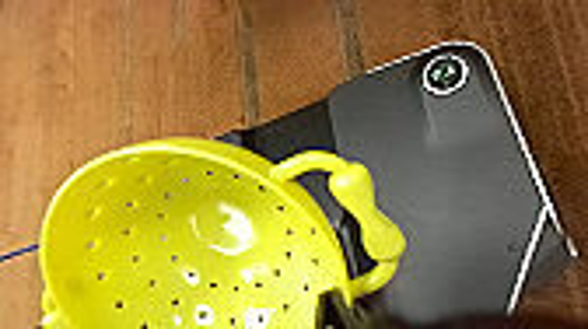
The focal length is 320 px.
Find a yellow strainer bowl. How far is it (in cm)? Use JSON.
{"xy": [190, 243], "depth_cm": 16.5}
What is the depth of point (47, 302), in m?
0.14
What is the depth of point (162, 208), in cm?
15.8
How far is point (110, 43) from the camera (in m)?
1.35
